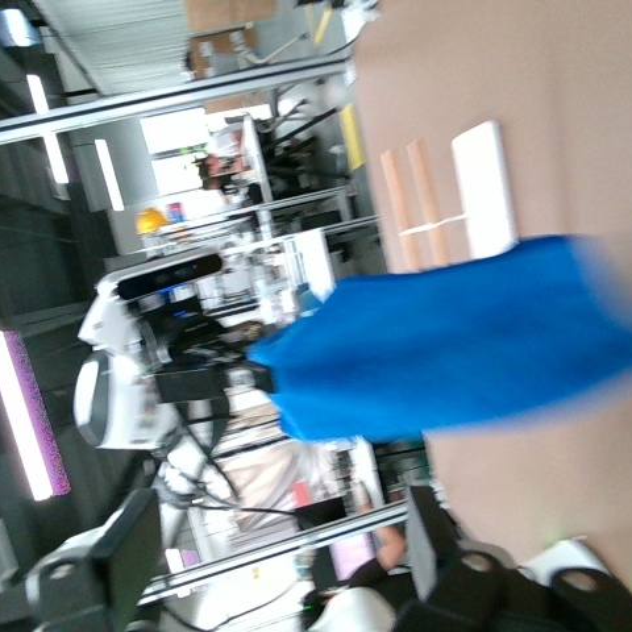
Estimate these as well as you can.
alignment offset from the gripper axis to the towel at (x=457, y=348) = 88 mm right; 30 mm up
forward gap from the gripper tips along the approach axis to the towel at (x=457, y=348) = 116 mm
